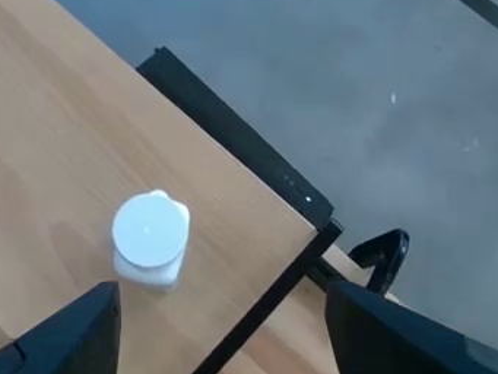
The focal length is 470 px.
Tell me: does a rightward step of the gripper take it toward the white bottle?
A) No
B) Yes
A
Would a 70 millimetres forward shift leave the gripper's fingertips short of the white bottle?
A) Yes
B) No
A
